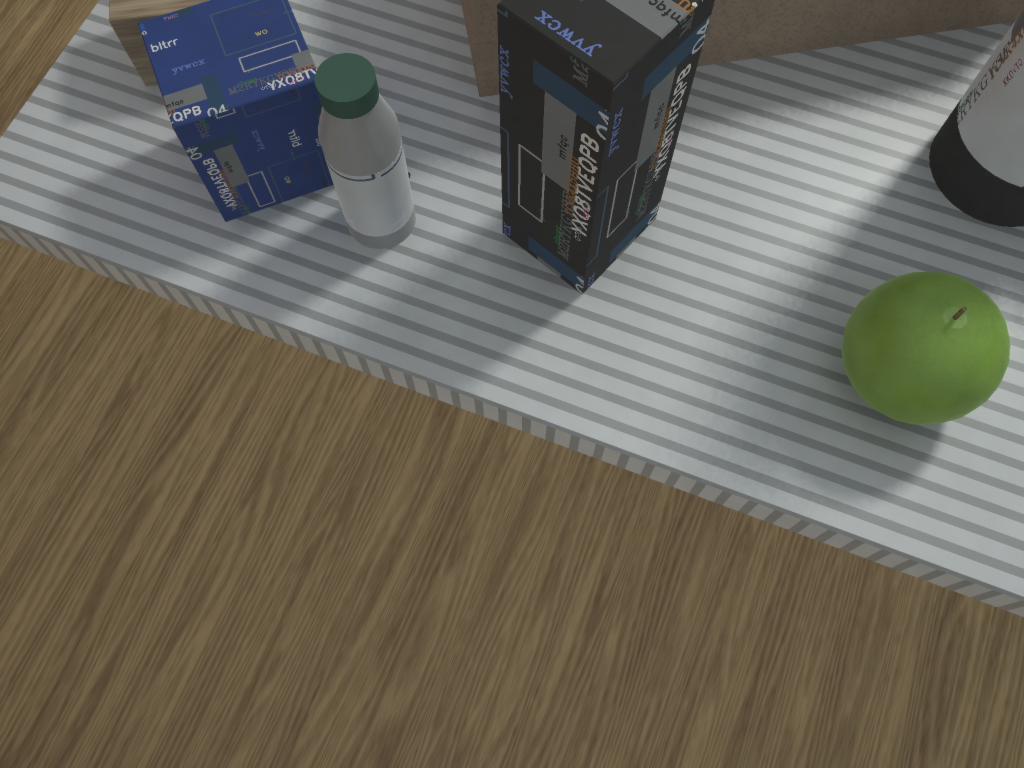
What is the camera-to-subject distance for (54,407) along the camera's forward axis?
1393 mm

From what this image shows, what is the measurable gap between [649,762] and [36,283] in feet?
3.935

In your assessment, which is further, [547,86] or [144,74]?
[144,74]

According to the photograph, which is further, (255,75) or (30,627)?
(30,627)

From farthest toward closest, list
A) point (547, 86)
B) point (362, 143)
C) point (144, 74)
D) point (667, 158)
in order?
point (144, 74) > point (667, 158) > point (362, 143) > point (547, 86)

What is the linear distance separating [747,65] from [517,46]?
27.0 cm

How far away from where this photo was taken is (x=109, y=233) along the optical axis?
56.2 cm

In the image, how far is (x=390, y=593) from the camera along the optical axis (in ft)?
4.225

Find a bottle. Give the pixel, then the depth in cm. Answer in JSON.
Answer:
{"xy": [364, 152], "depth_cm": 47.0}

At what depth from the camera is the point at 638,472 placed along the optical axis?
20.89 inches

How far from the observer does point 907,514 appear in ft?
1.626

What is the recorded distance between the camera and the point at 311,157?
1.779 feet

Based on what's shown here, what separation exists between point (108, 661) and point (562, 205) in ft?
3.564

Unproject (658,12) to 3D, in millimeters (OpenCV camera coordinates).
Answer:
(62, -158, 383)

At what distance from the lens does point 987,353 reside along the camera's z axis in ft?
1.487

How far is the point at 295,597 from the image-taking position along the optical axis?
4.220 feet

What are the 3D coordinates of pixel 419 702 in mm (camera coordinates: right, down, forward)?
(-126, 435, 1234)

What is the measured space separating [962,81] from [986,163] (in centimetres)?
10.8
